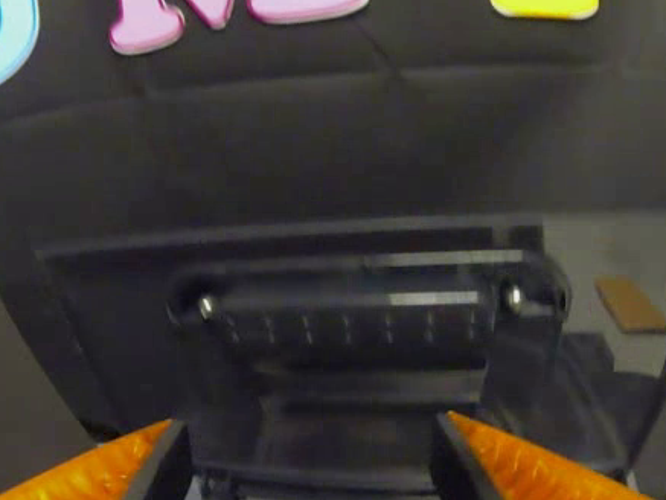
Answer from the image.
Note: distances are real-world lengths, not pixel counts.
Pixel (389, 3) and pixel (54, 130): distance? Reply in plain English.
distance from pixel (389, 3) to pixel (54, 130) is roughly 550mm

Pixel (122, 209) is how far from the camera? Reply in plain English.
The photo places pixel (122, 209) at a depth of 738mm.

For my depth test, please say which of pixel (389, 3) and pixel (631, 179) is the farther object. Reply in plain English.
Of pixel (389, 3) and pixel (631, 179), the one sitting further away is pixel (631, 179).

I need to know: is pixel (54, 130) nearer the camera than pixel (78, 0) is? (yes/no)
No.

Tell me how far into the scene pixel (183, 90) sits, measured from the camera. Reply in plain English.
The range from the camera to pixel (183, 90) is 638mm.

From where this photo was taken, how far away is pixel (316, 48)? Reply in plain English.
Pixel (316, 48) lies at roughly 605mm from the camera.

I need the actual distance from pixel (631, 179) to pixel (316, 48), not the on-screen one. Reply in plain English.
Taking depth into account, pixel (631, 179) and pixel (316, 48) are 546mm apart.

